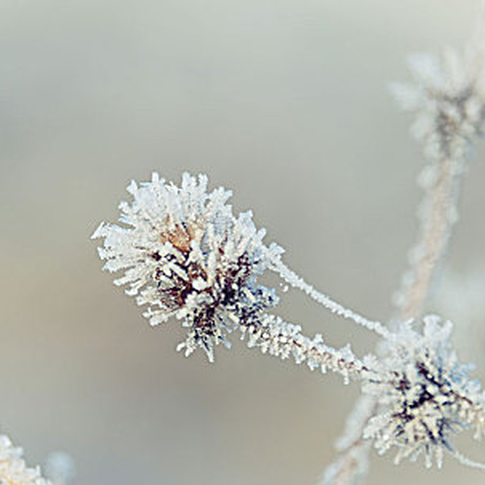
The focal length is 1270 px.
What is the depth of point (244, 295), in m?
0.126
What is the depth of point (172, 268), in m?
0.125
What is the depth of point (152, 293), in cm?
12.6
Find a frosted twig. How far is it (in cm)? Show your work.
Position in the image: (301, 348)
Opposite edges: (242, 324), (365, 373)
Apparent span = sqrt((365 - 242)^2 + (373 - 324)^2) = 132 px
Actual span ≈ 1.3 cm
Depth = focal length * actual span / apparent span = 1270 * 1.3 / 132 = 12.5 cm
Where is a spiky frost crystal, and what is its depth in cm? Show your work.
Position in the image: (189, 258)
Opposite edges: (128, 191), (255, 320)
Apparent span = sqrt((255 - 128)^2 + (320 - 191)^2) = 181 px
Actual span ≈ 1.8 cm
Depth = focal length * actual span / apparent span = 1270 * 1.8 / 181 = 12.6 cm
